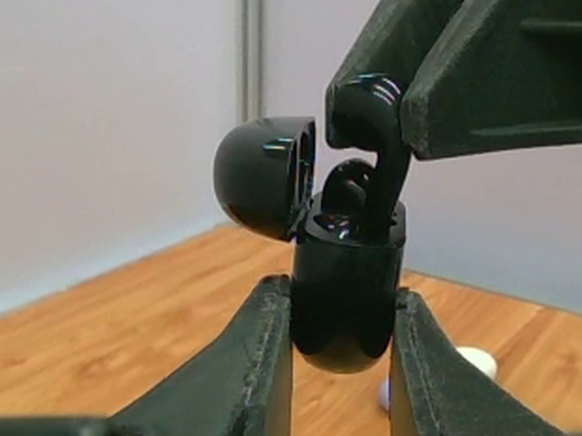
Query: Pixel (30, 166): less than 1.7 metres from camera?
Result: Yes
Query: Could you estimate how far pixel (427, 108) is from the camera?
Result: 0.129 metres
Query: How much distance separates the camera from pixel (323, 335)?
Result: 0.112 metres
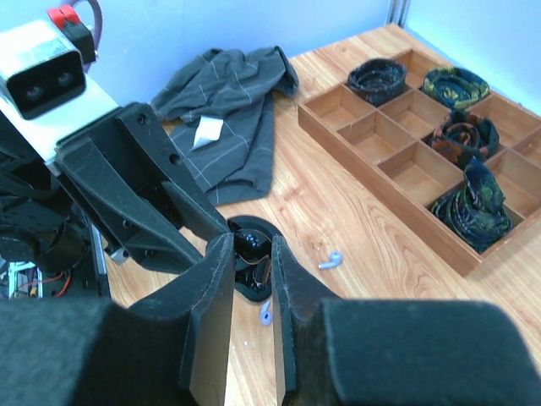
Query: Pixel (406, 88): less than 1 metre from camera?
Result: Yes
Query: Could you estimate how far pixel (225, 207) is from the camera?
Result: 0.493 metres
Query: How much distance separates the camera from pixel (432, 239)?
Result: 0.417 metres
